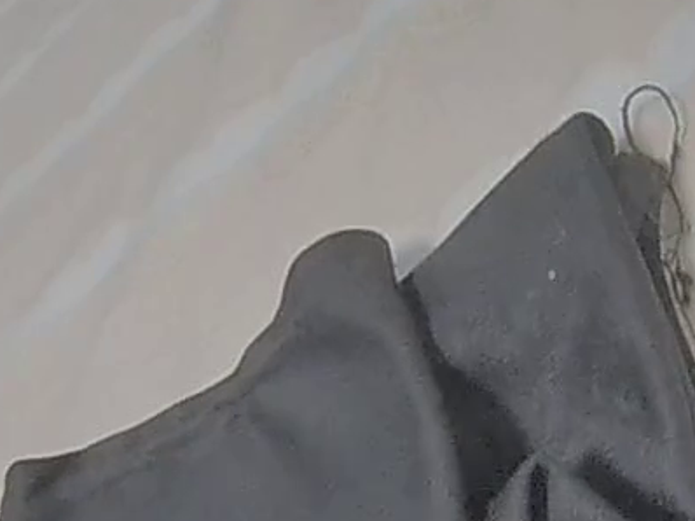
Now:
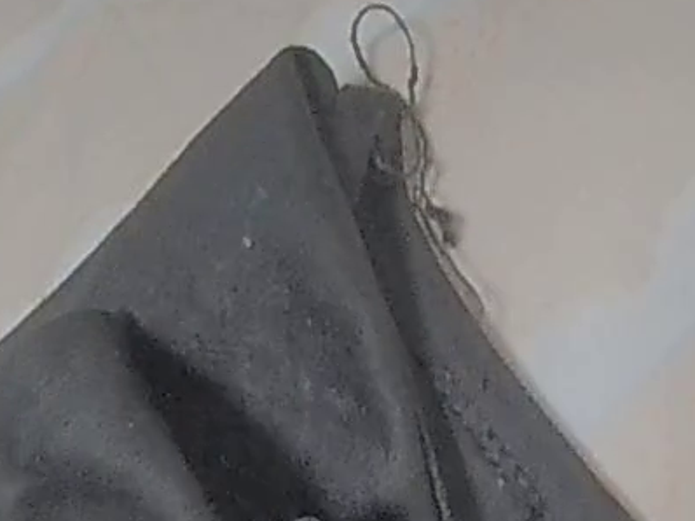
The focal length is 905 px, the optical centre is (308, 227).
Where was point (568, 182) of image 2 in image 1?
out of view
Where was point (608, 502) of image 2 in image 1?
out of view
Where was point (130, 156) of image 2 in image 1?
[419, 183]
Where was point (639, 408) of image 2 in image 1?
out of view
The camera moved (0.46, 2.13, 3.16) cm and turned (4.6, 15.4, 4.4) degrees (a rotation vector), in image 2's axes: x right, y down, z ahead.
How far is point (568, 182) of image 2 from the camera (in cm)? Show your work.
Same point in image 1: out of view, so can't triangulate
Estimated depth: about 13.3 cm
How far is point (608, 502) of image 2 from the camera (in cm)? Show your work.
Same point in image 1: out of view, so can't triangulate
Estimated depth: about 10.7 cm
